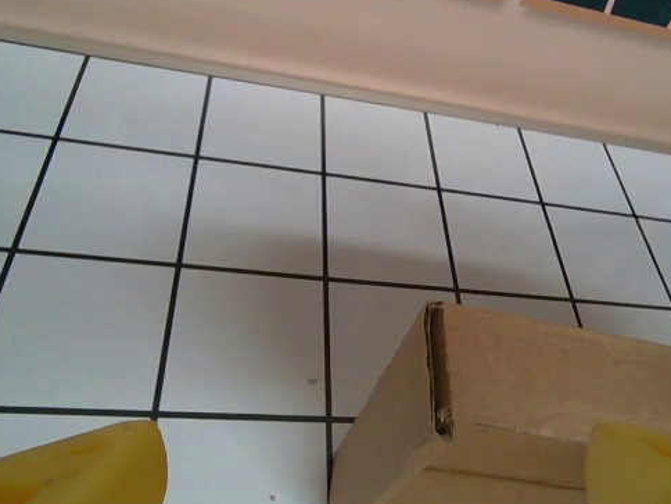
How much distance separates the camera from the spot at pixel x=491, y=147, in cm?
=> About 51.1 cm
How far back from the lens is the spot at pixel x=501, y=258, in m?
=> About 0.433 m
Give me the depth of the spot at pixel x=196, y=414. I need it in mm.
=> About 317 mm
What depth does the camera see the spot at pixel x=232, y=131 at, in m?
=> About 0.451 m
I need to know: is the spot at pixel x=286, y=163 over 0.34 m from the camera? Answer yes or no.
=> Yes
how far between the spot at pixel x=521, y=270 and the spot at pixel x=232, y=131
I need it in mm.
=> About 260 mm
